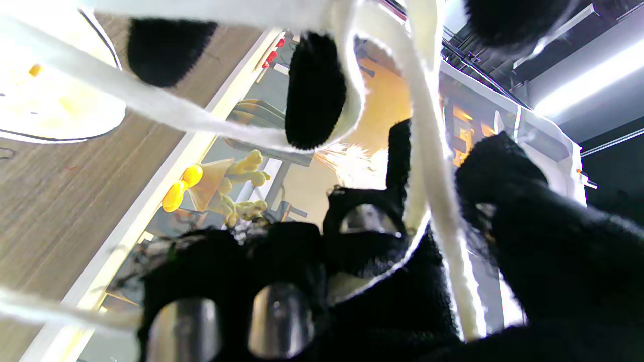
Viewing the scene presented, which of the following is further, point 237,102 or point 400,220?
point 237,102

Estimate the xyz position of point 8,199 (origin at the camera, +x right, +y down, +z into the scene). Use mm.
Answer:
(-228, 10, 197)

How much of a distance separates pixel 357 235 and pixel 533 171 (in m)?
0.04

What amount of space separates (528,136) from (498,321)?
634 millimetres

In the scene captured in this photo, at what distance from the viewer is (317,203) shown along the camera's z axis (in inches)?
22.02

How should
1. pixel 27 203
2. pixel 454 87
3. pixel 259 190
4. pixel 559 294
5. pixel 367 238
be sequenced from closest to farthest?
pixel 559 294 < pixel 367 238 < pixel 27 203 < pixel 259 190 < pixel 454 87

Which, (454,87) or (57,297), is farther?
(454,87)

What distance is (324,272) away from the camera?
0.235 feet

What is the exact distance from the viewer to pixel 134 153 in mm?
345

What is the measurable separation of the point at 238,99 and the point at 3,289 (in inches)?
17.32

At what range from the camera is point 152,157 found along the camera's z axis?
39.8 cm

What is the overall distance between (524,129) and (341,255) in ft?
3.51

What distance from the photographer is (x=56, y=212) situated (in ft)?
0.84

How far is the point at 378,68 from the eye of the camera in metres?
0.77

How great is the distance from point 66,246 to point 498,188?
0.40 metres

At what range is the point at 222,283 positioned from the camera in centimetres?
6.4

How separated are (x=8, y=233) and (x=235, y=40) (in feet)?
1.47

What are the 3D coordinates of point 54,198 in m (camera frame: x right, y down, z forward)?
(-0.239, 0.011, 0.244)

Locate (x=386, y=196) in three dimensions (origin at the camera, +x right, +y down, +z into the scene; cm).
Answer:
(1.9, 0.3, 8.0)

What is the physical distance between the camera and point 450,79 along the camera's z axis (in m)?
0.86

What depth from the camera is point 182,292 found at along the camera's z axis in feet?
0.20

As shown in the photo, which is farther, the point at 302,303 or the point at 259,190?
the point at 259,190

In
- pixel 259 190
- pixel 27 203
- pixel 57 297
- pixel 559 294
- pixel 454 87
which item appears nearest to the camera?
pixel 559 294
